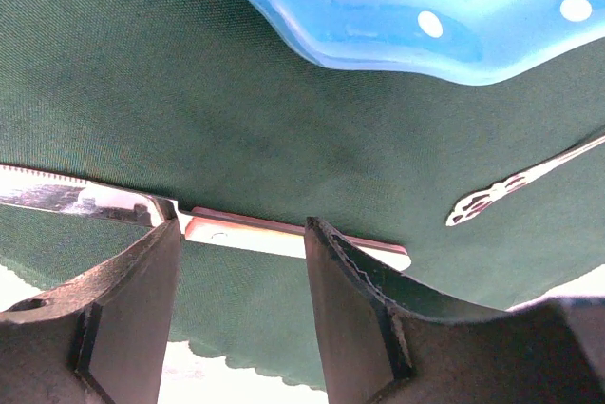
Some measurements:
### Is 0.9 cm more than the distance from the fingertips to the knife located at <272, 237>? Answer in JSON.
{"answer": false}

